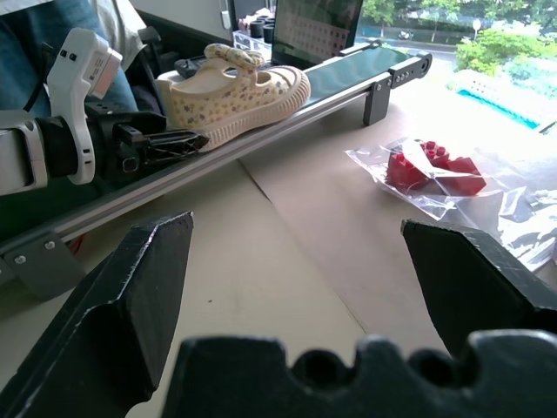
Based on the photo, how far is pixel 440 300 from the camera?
8.3cm

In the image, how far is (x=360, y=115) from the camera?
0.521 metres

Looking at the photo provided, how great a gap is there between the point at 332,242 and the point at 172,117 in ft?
0.665

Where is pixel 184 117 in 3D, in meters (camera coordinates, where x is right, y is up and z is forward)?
(-0.090, 0.093, 0.340)

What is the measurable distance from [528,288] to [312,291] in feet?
0.789

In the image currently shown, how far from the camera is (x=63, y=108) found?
264 millimetres

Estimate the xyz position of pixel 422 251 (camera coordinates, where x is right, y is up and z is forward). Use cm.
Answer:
(4.0, -1.1, 9.2)

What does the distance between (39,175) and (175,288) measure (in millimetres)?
234

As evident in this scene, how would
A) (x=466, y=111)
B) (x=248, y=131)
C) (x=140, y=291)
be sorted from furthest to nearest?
(x=466, y=111) > (x=248, y=131) > (x=140, y=291)

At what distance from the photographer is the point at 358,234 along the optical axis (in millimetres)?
340

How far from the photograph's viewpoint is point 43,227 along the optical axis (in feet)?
0.920

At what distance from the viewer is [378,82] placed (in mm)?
470

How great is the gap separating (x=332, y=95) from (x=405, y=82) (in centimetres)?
13.6

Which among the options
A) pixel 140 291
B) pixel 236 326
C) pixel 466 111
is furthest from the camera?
pixel 466 111

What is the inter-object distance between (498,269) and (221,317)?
0.246 meters

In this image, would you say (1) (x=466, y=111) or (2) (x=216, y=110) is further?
(1) (x=466, y=111)

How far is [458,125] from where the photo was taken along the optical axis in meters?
0.484

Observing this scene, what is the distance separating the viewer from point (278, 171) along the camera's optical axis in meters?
0.425

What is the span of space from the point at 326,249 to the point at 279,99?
179 mm

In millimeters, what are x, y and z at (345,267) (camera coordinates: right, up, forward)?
(64, -52, 311)

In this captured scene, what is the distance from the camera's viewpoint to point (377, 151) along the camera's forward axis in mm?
417

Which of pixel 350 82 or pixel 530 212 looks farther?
pixel 350 82

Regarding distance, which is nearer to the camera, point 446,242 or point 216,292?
point 446,242
